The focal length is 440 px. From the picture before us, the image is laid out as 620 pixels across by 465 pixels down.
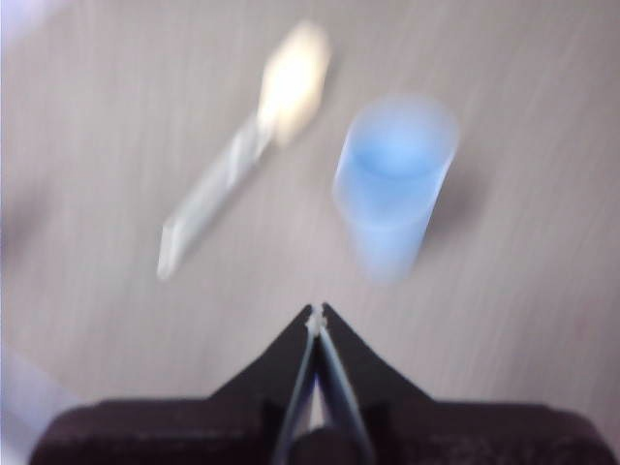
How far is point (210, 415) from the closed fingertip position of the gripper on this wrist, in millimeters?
79

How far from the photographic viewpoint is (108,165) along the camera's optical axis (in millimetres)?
529

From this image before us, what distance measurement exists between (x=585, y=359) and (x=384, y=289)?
16.4 centimetres

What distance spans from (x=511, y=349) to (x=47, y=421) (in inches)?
15.20

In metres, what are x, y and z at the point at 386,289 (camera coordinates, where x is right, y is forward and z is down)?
(0.062, 0.394, 0.052)

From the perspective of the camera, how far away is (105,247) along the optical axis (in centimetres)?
46.0

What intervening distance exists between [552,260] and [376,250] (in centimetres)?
15.6

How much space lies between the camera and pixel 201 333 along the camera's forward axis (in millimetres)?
393

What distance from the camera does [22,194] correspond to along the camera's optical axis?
0.519m

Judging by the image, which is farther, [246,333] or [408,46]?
[408,46]

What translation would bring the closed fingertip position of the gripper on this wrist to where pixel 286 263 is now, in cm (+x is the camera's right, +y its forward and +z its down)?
(-3.0, 28.8, 0.6)

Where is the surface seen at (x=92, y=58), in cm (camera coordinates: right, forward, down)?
(-33.8, 65.8, -25.9)

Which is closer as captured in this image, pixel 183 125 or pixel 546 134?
pixel 546 134

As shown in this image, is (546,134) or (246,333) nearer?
(246,333)

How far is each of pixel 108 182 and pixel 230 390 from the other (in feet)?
1.625

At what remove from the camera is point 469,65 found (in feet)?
1.787

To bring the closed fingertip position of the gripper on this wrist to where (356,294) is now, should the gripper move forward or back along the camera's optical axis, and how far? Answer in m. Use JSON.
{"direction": "forward", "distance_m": 0.261}

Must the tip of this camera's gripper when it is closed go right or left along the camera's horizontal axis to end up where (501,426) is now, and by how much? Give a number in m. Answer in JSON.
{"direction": "right", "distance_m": 0.023}

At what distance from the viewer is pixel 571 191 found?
0.424 metres

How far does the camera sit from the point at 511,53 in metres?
0.544

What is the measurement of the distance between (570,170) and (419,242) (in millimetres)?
181

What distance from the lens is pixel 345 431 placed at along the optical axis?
8.7cm

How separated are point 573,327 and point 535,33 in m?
0.394

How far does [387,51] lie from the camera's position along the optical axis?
1.906 ft

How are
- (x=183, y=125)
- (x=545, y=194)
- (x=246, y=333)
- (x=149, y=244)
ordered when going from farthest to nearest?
1. (x=183, y=125)
2. (x=149, y=244)
3. (x=545, y=194)
4. (x=246, y=333)

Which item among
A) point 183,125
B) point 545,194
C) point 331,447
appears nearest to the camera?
point 331,447

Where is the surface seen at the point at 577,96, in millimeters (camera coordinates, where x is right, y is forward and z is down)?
(291, 490, -151)
